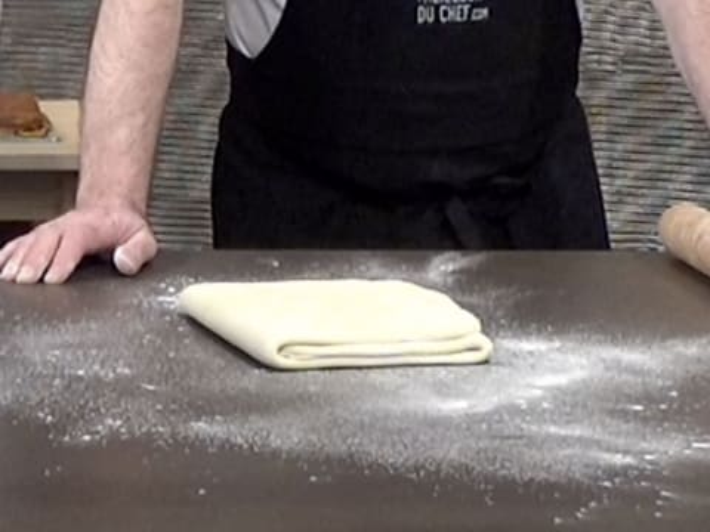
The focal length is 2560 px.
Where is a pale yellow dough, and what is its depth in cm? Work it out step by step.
Position in the image: (339, 324)
Endpoints: (179, 306), (490, 342)
Span in the image = √((490 − 179)² + (342 − 306)²) = 313 px
Physical span ≈ 27.0 cm
Distance from the camera = focal length × physical span / span in the image = 2560 × 27.0 / 313 = 220.8 cm
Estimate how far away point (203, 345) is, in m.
2.232
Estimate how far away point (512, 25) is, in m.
2.767
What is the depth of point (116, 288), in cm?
239.5
